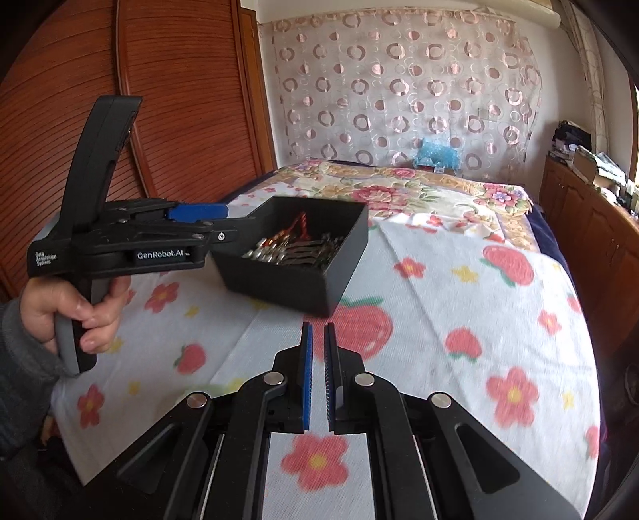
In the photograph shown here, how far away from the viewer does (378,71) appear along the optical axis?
4.666 ft

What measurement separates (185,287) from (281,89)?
2.268 metres

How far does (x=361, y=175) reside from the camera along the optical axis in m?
1.292

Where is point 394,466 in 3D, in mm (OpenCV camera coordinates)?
(18, 47, 43)

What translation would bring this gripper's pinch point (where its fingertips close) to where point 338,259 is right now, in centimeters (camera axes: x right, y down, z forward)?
(1.5, -4.5, 7.4)

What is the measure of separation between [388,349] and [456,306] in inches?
3.29

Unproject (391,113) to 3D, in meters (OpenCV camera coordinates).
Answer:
(0.590, -1.254, 1.625)

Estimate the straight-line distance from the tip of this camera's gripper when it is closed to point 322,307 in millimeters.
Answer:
78

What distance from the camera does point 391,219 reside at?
845 millimetres

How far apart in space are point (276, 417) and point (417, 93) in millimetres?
2117

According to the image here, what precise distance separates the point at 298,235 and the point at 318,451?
0.243 meters

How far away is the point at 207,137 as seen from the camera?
3.141ft

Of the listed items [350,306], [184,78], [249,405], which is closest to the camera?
[249,405]

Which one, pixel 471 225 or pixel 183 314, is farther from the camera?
pixel 471 225

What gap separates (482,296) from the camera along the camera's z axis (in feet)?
0.693

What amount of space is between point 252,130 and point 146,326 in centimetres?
130.8

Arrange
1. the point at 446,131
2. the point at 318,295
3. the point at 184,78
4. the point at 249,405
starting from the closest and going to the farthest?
the point at 249,405
the point at 318,295
the point at 184,78
the point at 446,131

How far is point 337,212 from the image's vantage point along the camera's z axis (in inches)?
11.12

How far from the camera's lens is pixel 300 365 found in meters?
0.089

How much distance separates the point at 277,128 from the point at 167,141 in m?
1.569

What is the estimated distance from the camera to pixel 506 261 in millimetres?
244

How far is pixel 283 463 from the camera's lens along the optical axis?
124mm

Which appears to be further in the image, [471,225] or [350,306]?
[471,225]

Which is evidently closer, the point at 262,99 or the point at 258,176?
the point at 258,176

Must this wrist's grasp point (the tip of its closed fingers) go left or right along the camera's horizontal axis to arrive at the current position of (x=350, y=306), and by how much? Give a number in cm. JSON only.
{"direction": "right", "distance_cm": 2.9}

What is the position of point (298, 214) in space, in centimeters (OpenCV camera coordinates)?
(-2.5, -7.0, 30.5)

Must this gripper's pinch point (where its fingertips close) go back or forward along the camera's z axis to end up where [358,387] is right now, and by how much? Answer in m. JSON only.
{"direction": "back", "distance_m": 0.054}
